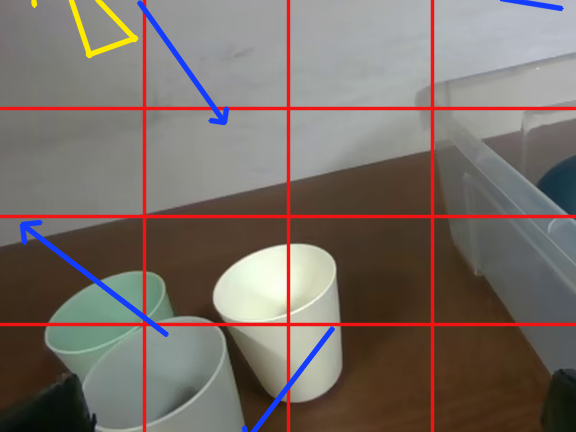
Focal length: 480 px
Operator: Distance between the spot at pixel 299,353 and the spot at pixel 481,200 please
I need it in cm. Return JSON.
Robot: {"answer_cm": 15.2}
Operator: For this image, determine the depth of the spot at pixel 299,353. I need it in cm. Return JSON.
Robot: {"answer_cm": 27.9}
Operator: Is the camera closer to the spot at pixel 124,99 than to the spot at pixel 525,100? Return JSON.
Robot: {"answer": false}
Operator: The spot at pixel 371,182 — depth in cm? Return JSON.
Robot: {"answer_cm": 57.2}
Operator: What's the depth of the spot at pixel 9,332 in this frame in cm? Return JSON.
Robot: {"answer_cm": 47.2}
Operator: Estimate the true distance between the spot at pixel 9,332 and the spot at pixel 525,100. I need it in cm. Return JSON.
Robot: {"answer_cm": 51.4}
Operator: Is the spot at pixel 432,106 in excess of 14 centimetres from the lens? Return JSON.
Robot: {"answer": true}
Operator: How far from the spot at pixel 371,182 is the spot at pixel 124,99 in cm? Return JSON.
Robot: {"answer_cm": 31.0}
